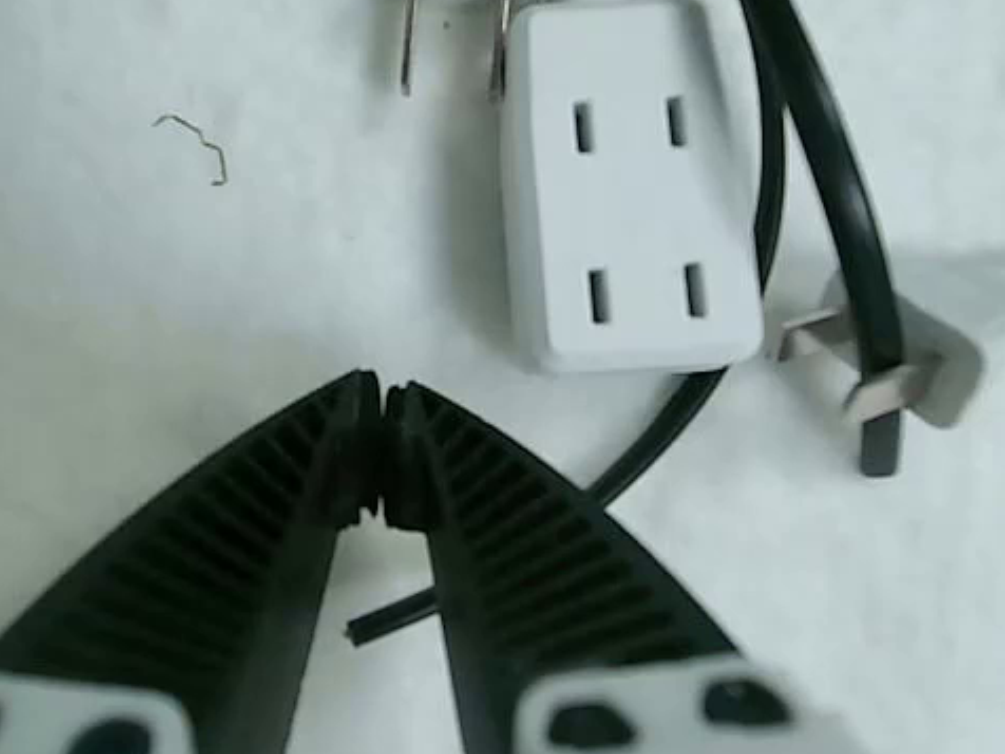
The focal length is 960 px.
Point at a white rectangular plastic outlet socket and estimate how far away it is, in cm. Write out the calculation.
Location: (626, 191)
Opposite edges: (613, 2), (640, 367)
Size in the image = sqrt((640 - 613)^2 + (367 - 2)^2) = 366 px
Real size: about 4.9 cm
Distance = focal length * real size / size in the image = 960 * 4.9 / 366 = 12.9 cm
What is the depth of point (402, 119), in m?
0.146
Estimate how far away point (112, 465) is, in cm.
13.9
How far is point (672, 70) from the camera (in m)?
0.128
